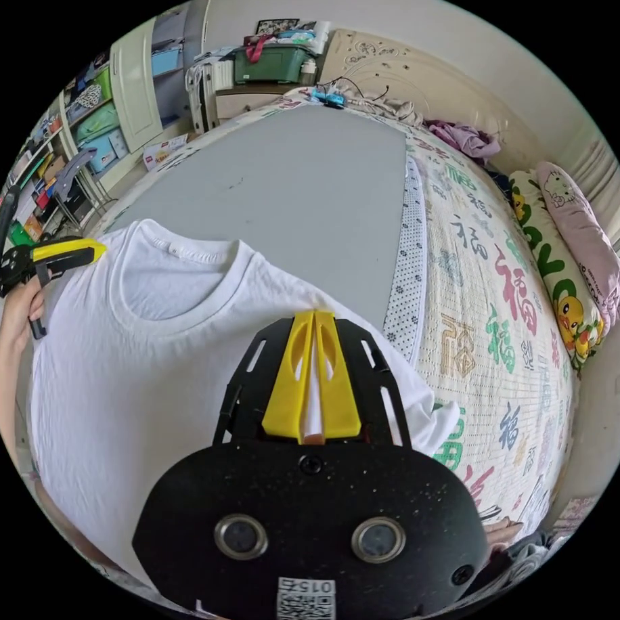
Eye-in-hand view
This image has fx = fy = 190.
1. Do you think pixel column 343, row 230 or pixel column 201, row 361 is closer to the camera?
pixel column 201, row 361
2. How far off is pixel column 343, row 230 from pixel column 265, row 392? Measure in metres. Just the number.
0.246
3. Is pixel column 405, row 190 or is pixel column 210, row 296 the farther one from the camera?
pixel column 405, row 190
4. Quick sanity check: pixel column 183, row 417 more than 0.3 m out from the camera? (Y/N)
N
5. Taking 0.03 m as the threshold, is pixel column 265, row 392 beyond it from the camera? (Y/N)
Y
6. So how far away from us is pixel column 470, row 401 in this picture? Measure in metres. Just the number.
0.192
